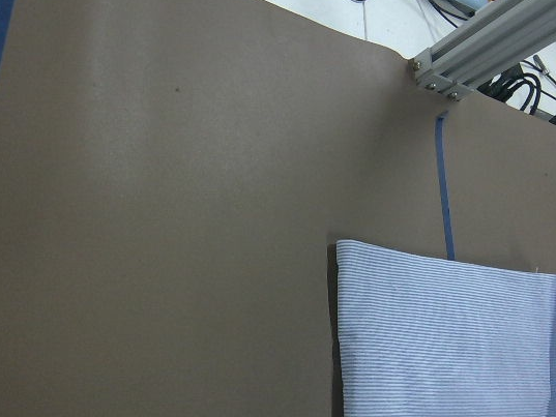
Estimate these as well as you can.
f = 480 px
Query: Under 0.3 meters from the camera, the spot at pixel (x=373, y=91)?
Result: no
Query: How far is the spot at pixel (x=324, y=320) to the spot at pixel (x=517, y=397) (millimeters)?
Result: ~218 millimeters
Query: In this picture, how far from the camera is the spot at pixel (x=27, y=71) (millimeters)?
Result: ~305 millimeters
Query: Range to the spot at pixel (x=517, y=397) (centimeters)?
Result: ~44.4 centimeters
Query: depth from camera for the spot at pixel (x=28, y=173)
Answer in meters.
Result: ~0.287 meters
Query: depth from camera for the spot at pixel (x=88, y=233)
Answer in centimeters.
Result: ~29.5 centimeters
